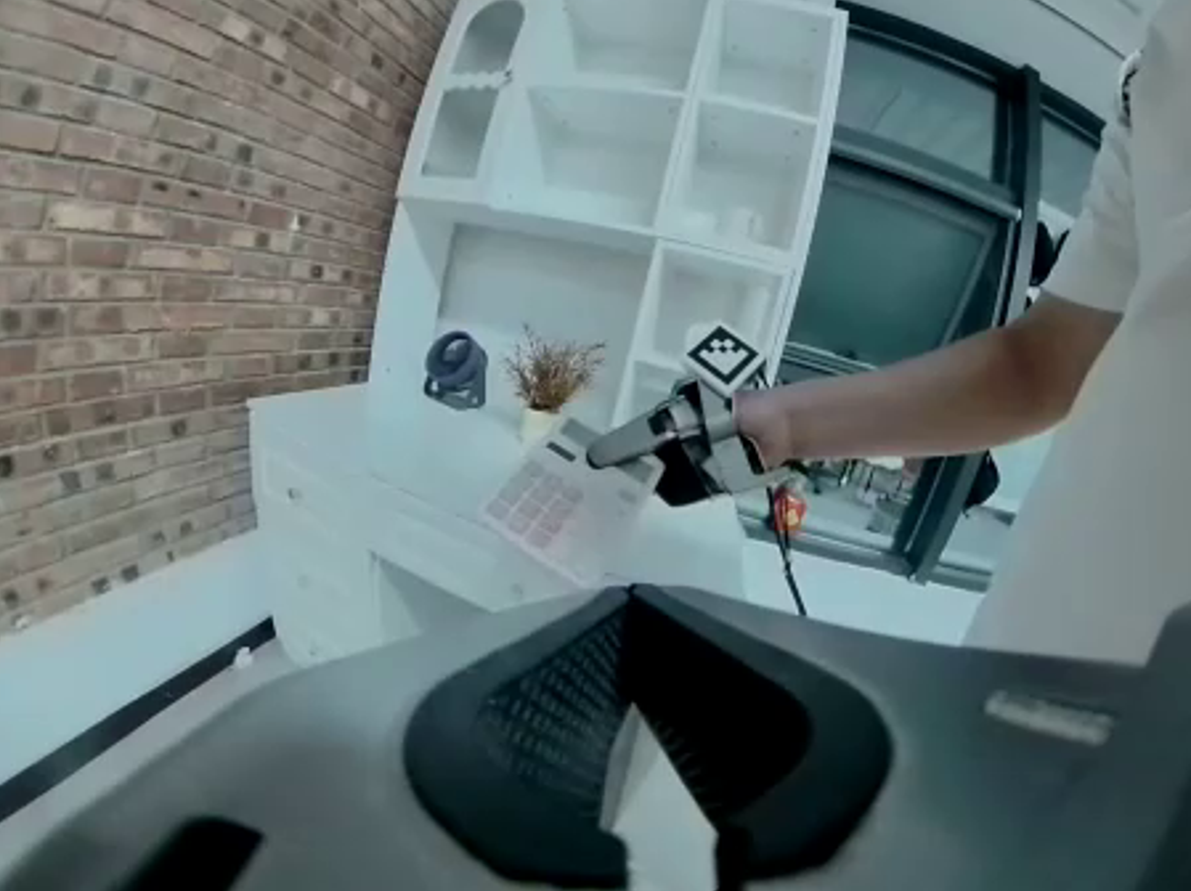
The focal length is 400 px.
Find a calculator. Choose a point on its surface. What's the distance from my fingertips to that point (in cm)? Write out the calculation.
Where the fingertips would meet: at (641, 582), depth: about 11.0 cm
Calculator: at (561, 510), depth: about 35.5 cm
Forward = object depth - fingertip depth = 35.5 - 11.0 = 24.5 cm
Right of the fingertips: about -5.6 cm
Down from the fingertips: about 4.9 cm
Straight-line distance = sqrt(forward^2 + right^2 + down^2) = sqrt(24.5^2 + (-5.6)^2 + 4.9^2) = 25.6 cm
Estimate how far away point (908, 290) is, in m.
1.335
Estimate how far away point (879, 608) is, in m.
1.190
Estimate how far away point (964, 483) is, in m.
1.235
